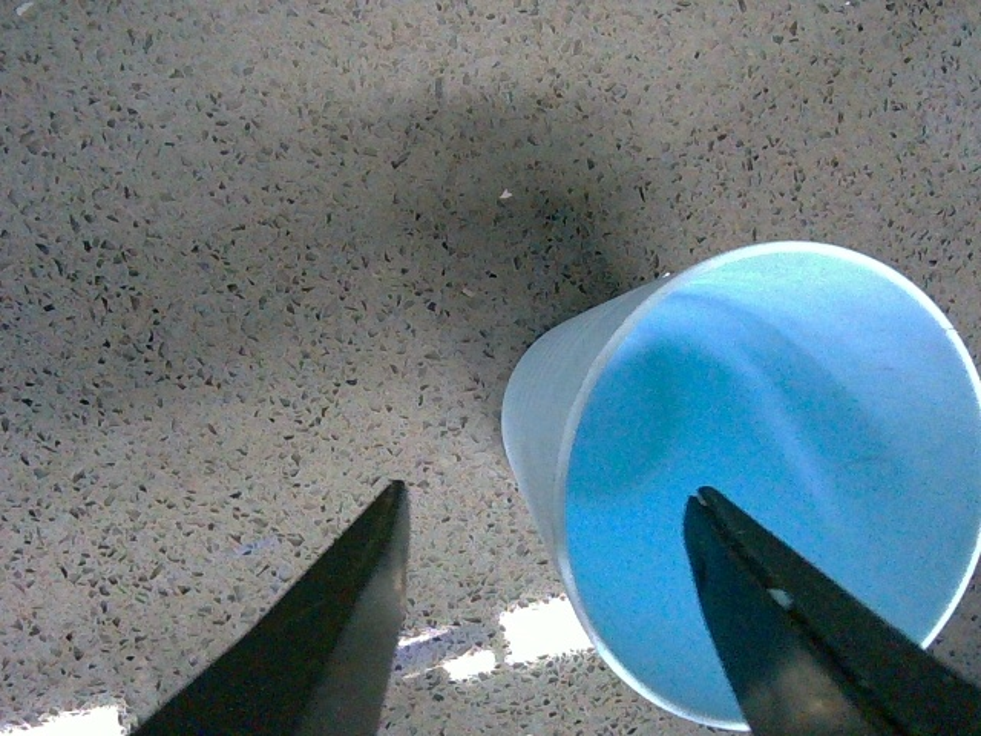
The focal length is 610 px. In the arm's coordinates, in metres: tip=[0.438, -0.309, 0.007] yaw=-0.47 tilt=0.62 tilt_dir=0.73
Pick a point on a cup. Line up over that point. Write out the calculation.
Cup: at (767, 462)
Spot straight below the gripper: (543, 505)
Gap right in the picture ≈ 0.065 m
Gap up in the picture ≈ 0.005 m
Picture right, in the arm's axes = (cos(yaw), sin(yaw)) = (cos(-0.47), sin(-0.47)) = (0.892, -0.453)
Picture up, in the arm's axes = (-sin(yaw), cos(yaw)) = (0.453, 0.892)
Move = gap right × picture right + gap up × picture up = 0.065 × (0.892, -0.453) + 0.005 × (0.453, 0.892) = (0.060, -0.025) m
New position = tip + move = (0.438, -0.309) + (0.060, -0.025) = (0.498, -0.334) m
Distance to move = √(0.060² + (-0.025)²) = 0.065 m
Lined up already (within 0.02 m)? 0.065 ≥ 0.02, so no
